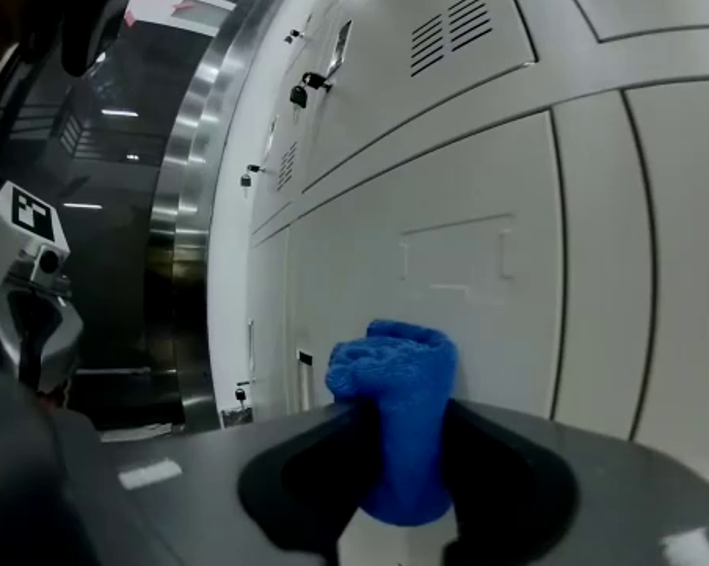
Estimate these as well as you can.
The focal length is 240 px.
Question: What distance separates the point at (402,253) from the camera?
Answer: 14.2 cm

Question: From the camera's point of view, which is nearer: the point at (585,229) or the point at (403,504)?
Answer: the point at (585,229)

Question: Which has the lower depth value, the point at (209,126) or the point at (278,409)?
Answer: the point at (278,409)

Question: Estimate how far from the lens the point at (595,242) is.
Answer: 6.0 cm

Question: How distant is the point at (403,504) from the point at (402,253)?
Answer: 13.6 cm

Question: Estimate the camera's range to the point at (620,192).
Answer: 5.1 cm

